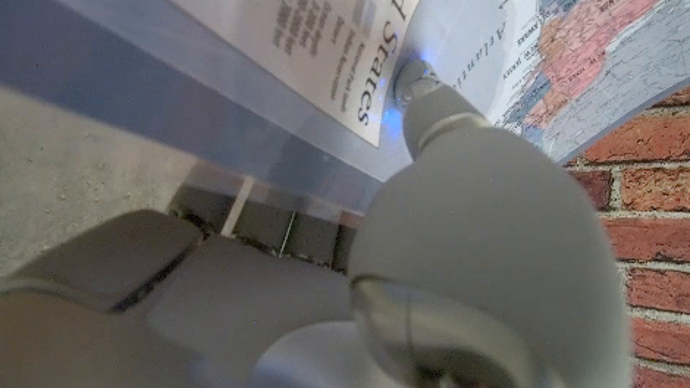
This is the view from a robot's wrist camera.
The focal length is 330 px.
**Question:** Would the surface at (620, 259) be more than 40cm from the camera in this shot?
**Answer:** Yes

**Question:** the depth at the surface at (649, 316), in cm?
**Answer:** 49.5cm

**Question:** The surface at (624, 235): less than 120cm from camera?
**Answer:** Yes

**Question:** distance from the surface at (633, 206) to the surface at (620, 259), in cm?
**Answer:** 7.4cm

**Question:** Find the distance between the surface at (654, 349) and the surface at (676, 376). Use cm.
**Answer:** 4.0cm

